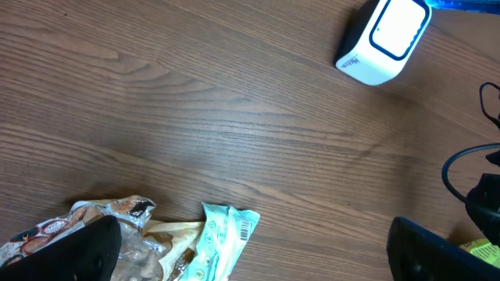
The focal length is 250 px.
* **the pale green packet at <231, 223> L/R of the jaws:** left
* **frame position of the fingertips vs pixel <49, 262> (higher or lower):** higher
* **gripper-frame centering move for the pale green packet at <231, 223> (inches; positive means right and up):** [-1.0, -6.6]
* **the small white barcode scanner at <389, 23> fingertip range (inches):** 15.4
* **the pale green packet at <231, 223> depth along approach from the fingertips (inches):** 6.9
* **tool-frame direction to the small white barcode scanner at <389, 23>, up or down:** up
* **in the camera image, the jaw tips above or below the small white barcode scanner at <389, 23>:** below
